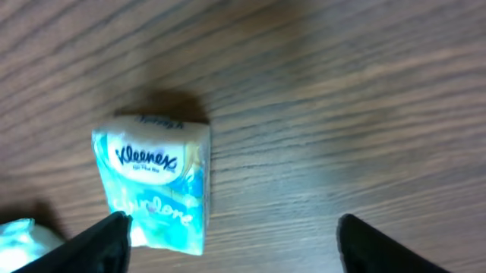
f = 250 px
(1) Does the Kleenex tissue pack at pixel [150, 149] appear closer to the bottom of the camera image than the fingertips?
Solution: no
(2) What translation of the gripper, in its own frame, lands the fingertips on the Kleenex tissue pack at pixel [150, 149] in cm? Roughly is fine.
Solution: 4 cm left / 2 cm up / 2 cm forward
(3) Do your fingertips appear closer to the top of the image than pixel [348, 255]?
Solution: yes
